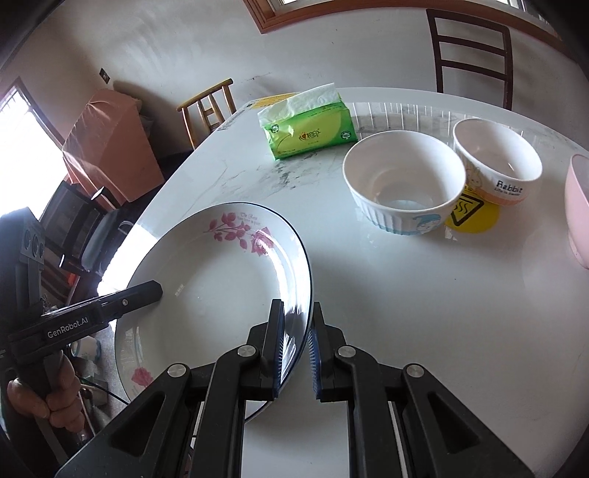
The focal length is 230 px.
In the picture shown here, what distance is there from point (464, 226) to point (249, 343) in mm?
228

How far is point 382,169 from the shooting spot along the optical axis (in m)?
0.222

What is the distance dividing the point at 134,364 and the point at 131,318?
41mm

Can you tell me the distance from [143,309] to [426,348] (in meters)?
0.243

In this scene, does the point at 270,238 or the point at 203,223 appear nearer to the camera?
the point at 270,238

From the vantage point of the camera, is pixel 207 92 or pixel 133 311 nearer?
pixel 133 311

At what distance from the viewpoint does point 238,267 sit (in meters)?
0.168

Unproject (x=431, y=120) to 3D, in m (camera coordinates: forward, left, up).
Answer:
(0.285, -0.235, 0.221)

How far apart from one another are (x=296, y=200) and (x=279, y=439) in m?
0.270

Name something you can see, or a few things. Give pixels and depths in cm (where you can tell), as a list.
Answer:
- pink bowl (578,210)
- green tissue pack (309,125): 28.9 cm
- ribbed white bowl (403,184): 22.3 cm
- yellow warning sticker (473,213): 18.7 cm

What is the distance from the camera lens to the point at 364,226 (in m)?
0.229

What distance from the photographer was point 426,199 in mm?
211

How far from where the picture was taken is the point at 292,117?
299 millimetres

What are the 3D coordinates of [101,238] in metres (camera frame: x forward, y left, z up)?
(1.047, 1.208, 0.074)

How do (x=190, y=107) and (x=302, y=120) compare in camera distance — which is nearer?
(x=302, y=120)

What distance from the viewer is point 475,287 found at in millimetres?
153

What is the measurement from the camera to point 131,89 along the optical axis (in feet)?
4.352

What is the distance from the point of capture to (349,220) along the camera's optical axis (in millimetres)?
240
